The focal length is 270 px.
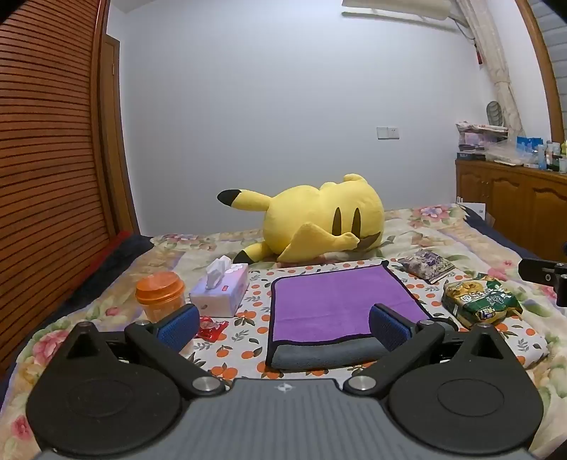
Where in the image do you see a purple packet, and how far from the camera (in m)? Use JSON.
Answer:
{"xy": [427, 265], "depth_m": 0.566}

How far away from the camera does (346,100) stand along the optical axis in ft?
5.282

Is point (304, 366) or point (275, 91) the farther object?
point (275, 91)

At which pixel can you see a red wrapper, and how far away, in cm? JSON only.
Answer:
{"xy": [211, 327], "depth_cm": 45.6}

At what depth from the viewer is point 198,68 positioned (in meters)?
1.520

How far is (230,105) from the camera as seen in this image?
1623 mm

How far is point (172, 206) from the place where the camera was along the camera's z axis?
1.850 m

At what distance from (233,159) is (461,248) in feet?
4.981

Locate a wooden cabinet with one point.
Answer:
[514, 197]

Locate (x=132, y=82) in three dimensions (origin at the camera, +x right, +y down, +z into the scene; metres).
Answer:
(-1.206, -1.281, 1.520)

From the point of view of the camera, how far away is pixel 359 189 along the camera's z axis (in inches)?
30.71

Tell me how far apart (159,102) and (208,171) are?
69.1 centimetres

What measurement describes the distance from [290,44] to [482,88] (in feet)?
5.424

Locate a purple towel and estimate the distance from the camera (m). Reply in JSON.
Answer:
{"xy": [337, 304], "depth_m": 0.512}

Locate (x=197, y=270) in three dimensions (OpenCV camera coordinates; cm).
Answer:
(-28.1, 8.1, 80.6)

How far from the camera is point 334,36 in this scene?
4.745 ft

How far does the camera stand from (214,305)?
50.1 cm

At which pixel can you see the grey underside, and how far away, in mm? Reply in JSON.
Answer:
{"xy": [330, 356], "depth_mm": 358}

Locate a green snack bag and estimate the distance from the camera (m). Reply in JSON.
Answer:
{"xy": [478, 303], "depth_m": 0.367}

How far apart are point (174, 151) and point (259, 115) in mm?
665

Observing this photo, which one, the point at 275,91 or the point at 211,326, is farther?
the point at 275,91

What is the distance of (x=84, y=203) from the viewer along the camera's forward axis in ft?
2.327

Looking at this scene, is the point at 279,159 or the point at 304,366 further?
the point at 279,159
